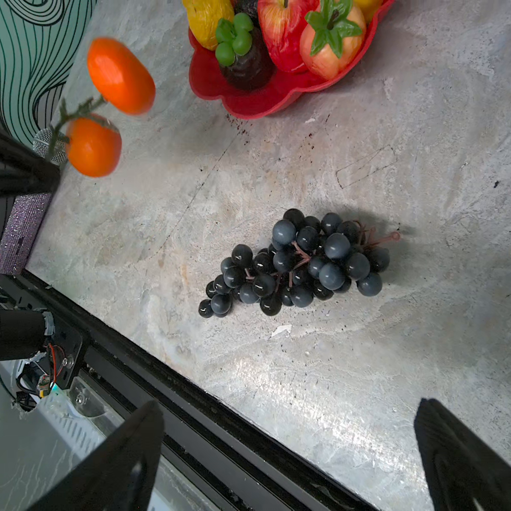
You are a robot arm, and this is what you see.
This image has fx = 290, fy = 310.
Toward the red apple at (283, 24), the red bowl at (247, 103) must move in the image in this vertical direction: up.
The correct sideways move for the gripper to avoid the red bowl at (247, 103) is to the right.
